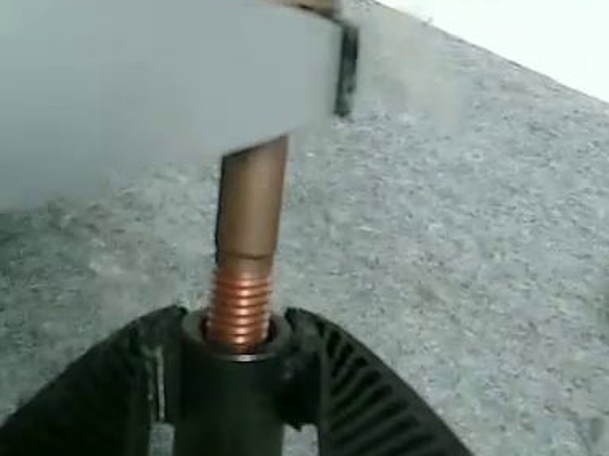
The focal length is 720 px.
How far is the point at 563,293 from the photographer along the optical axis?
305 millimetres

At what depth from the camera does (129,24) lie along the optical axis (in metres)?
0.068

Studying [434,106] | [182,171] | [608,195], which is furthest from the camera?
[434,106]

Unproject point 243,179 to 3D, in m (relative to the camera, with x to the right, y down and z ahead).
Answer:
(-0.009, -0.007, 0.103)

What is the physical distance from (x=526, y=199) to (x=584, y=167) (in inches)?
2.03

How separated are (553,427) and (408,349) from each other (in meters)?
0.053

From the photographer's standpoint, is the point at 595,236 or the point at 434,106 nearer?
the point at 595,236

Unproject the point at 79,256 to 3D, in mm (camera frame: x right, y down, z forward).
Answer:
(-83, 10, 264)

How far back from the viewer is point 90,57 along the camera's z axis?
0.065m

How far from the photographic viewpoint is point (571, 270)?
1.038 feet

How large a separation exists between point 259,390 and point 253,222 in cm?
2.4

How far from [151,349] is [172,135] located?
38 mm

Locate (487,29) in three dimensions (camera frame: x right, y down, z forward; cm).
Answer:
(11.5, -12.5, 45.5)

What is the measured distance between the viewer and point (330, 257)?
291 mm

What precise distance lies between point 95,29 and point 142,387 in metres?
0.052

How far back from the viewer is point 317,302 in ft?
0.892

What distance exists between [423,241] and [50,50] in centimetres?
26.1

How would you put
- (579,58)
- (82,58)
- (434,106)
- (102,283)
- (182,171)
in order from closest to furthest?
(82,58) → (102,283) → (182,171) → (434,106) → (579,58)

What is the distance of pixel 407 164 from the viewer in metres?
0.350

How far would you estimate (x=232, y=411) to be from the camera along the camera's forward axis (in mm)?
106

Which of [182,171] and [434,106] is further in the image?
[434,106]

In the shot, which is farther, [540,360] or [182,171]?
[182,171]

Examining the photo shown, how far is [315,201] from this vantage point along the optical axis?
1.033 feet
